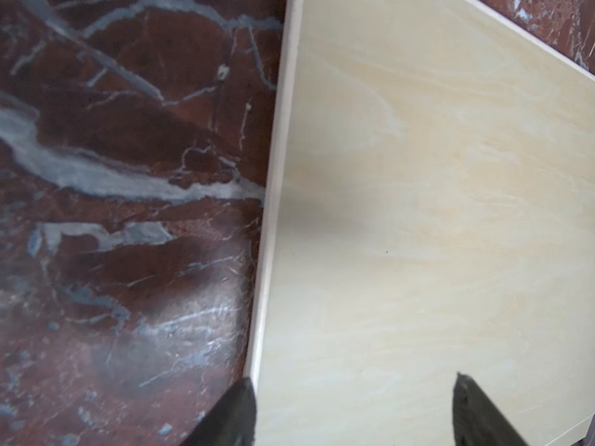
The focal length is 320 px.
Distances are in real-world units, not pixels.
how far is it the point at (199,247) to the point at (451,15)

13.9 centimeters

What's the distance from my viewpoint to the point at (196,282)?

13.0 centimeters

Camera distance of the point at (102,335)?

12.3 centimeters

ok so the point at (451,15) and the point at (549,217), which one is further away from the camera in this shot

The point at (549,217)

